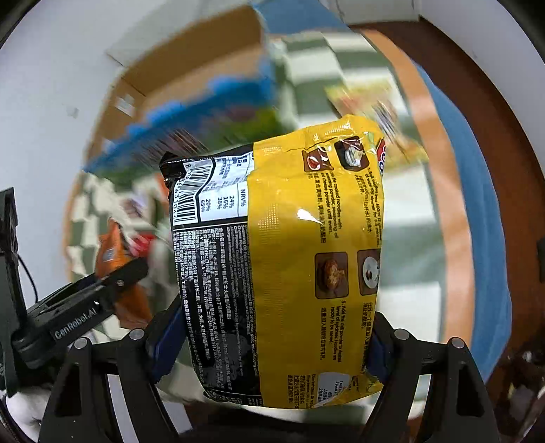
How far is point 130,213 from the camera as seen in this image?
0.339 m

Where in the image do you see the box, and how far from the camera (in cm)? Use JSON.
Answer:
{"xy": [186, 74], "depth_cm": 36.9}

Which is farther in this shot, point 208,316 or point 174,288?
point 174,288

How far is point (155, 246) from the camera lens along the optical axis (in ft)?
1.038

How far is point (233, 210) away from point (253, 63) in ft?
1.155

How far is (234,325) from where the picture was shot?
7.9cm

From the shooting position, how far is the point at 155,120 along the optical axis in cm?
21.5

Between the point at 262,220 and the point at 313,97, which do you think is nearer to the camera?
the point at 262,220

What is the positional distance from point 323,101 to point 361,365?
280 millimetres

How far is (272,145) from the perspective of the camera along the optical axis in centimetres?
9.4

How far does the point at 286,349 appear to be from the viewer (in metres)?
0.075

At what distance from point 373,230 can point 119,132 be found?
0.522 meters

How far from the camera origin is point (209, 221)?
3.23 inches

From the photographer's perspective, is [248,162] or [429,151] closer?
[248,162]

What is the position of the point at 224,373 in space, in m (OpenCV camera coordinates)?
(-0.022, 0.069, 0.079)

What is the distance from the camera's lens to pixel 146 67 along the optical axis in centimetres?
32.4

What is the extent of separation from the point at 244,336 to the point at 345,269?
0.048 meters

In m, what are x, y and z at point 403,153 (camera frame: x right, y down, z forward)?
(0.149, -0.079, 0.205)
